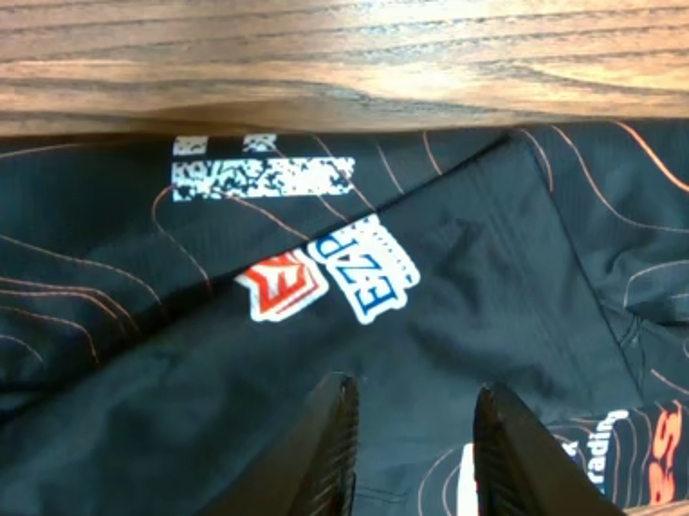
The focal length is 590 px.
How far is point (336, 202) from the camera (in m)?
0.173
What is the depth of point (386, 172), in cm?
17.2
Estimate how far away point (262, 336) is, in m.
0.185
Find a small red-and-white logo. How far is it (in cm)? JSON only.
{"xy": [284, 280], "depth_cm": 18.2}
